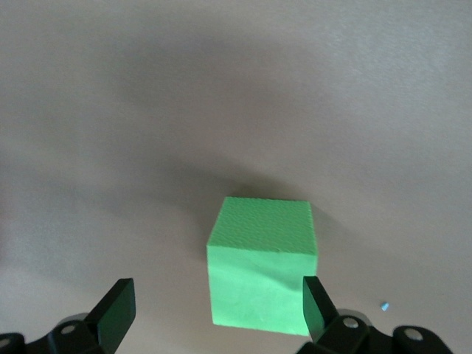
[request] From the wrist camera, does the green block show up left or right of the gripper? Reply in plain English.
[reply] Pretty sure it's right.
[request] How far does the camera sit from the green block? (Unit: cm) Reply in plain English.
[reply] Close to 15.4 centimeters.
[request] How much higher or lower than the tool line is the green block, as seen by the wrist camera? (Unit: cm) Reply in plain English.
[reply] Moving 2.3 centimeters up aligns it.
